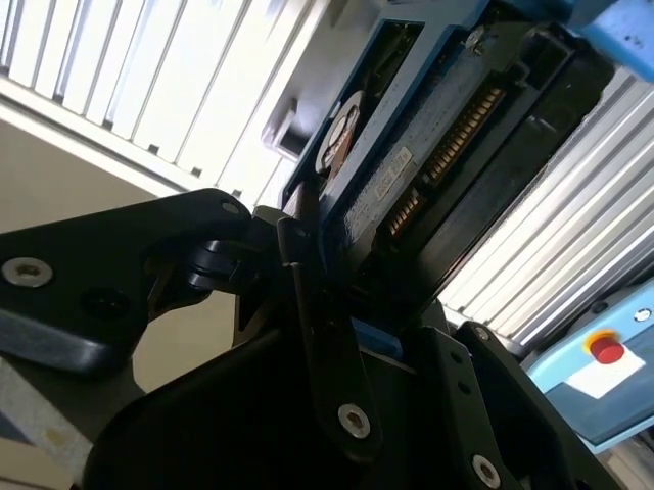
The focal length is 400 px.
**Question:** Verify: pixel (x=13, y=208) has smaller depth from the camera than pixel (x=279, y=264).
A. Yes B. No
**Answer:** B

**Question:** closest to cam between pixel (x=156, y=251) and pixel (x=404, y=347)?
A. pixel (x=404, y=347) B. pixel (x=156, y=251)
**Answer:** B

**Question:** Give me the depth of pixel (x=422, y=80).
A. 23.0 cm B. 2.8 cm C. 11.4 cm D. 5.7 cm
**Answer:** C

